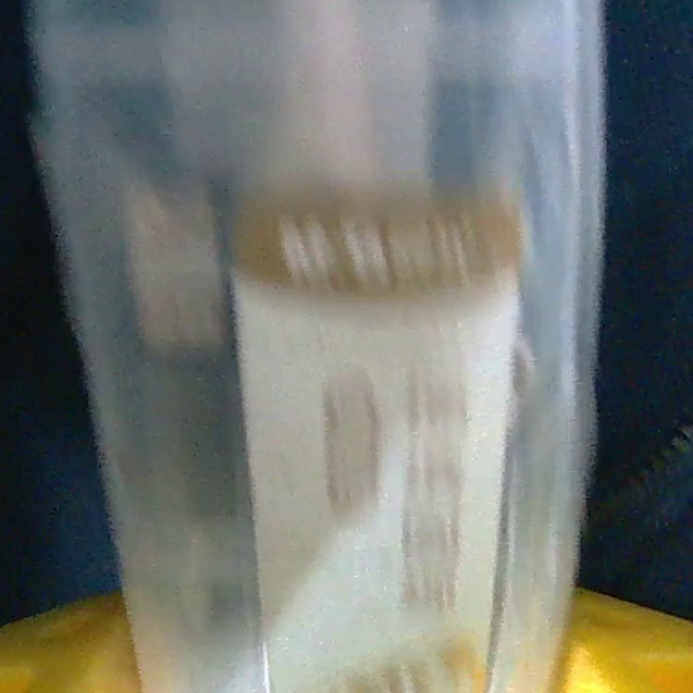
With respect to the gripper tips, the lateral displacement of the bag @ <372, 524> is 0.4 centimeters to the right.
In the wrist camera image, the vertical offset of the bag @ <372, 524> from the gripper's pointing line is 2.3 centimeters up.
